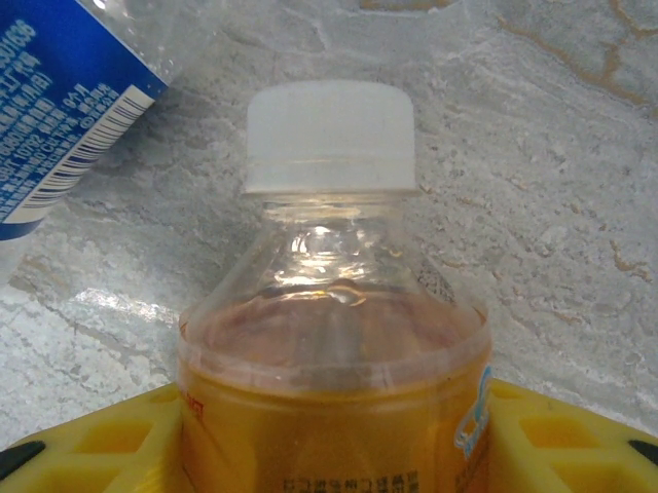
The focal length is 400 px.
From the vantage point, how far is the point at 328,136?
76mm

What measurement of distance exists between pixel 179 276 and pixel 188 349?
0.127 feet

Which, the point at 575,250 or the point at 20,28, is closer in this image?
the point at 20,28

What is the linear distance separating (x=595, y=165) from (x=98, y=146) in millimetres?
113

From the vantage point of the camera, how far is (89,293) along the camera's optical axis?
10.3cm

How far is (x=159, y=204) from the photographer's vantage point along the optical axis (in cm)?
10.0

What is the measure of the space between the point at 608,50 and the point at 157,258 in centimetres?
12.2

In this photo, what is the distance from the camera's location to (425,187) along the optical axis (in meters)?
0.100

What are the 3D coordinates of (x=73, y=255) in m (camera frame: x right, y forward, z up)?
(-0.065, 0.101, -0.002)

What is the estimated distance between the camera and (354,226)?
85 mm

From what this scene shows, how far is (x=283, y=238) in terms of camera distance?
0.087m

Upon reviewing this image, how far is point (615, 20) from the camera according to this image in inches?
3.74

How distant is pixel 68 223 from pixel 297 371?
0.253 feet

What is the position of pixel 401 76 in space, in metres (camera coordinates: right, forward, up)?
(0.017, 0.096, 0.041)

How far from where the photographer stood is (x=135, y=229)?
0.101m

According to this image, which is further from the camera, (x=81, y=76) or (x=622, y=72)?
(x=622, y=72)

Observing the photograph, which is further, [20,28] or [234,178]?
[234,178]

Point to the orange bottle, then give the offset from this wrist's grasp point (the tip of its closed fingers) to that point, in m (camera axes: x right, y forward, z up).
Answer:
[329,309], offset (-0.001, -0.022, 0.024)
